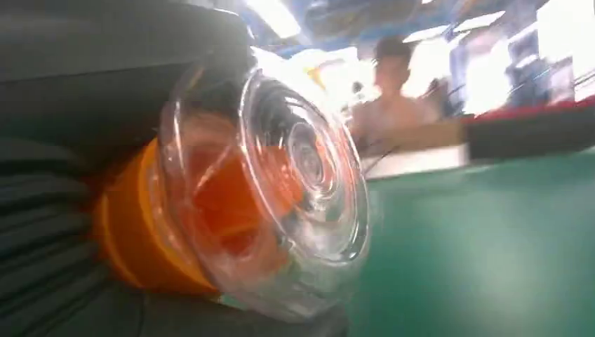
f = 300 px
- How far is the surface at x=561, y=144 from me, looking through this camera? I need it in mm. Just the number.
= 668
